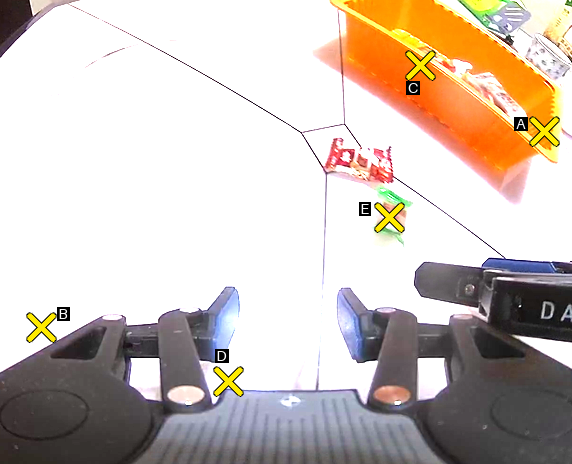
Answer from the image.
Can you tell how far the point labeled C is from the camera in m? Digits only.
0.290

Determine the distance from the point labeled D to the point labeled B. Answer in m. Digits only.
0.122

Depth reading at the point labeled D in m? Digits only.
0.188

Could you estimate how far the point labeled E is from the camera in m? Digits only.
0.243

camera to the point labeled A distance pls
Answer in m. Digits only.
0.293

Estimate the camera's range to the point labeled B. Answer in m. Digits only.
0.175

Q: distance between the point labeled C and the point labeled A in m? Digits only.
0.161

